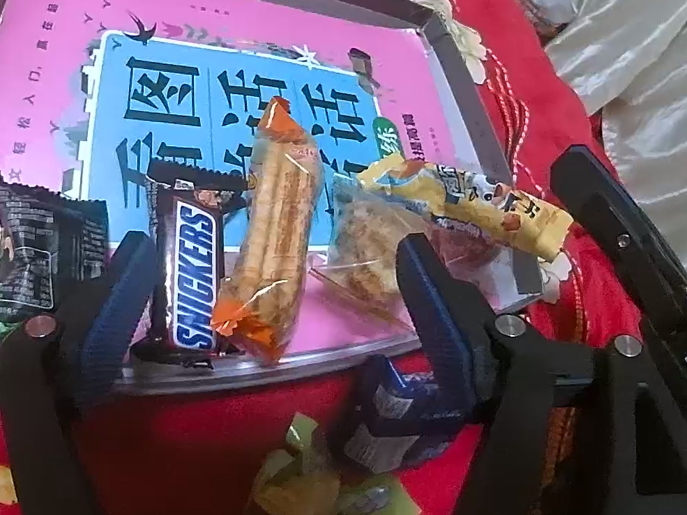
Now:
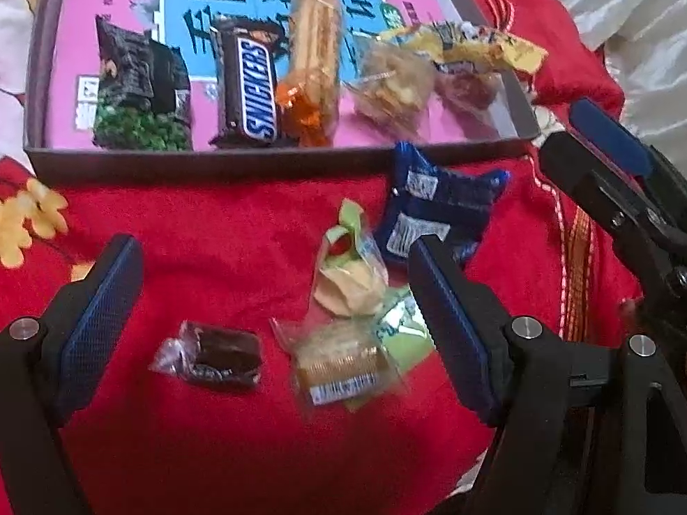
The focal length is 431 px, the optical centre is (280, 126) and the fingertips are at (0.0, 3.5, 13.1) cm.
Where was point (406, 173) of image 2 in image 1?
[375, 389]
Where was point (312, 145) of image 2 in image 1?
[260, 357]
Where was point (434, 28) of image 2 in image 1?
[437, 175]
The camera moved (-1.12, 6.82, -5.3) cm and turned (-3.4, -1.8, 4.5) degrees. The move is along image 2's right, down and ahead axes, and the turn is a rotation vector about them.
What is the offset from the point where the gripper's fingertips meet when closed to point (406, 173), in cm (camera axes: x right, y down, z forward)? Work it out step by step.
Match in image 1: (375, 389)
Lens distortion: too large to triangulate
Depth by eye: about 19.9 cm
Right of the camera: about 6.1 cm
Down from the camera: about 2.2 cm
Offset = (right, down, depth) - fingertips = (6.1, 2.2, 19.9) - (0.0, 3.5, 13.1) = (6.1, -1.3, 6.8) cm
Between the fingers? no
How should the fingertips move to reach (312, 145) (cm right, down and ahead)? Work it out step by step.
Match in image 1: (260, 357)
Lens distortion: too large to triangulate
Depth by eye: about 20.4 cm
Right of the camera = (x - centre x) * depth / focal length = (312 - 280) * 20.4 / 431 = 1.5 cm
Down from the camera = (y - centre y) * depth / focal length = (145 - 126) * 20.4 / 431 = 0.9 cm
Offset = (right, down, depth) - fingertips = (1.5, 0.9, 20.4) - (0.0, 3.5, 13.1) = (1.5, -2.6, 7.3) cm
Between the fingers? no
